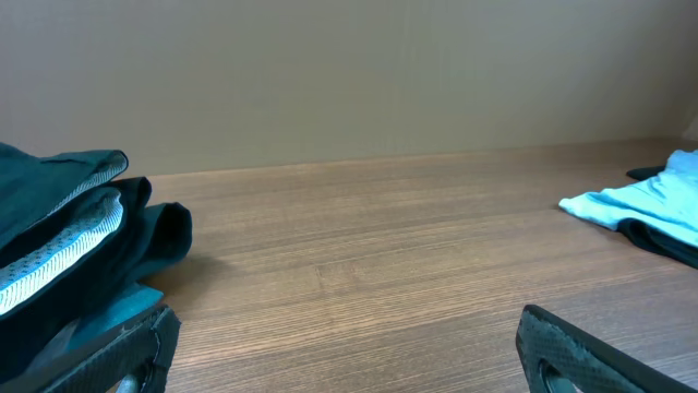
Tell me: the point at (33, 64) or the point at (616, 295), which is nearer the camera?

the point at (616, 295)

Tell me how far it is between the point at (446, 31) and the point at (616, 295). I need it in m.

0.443 m

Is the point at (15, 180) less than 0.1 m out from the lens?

no

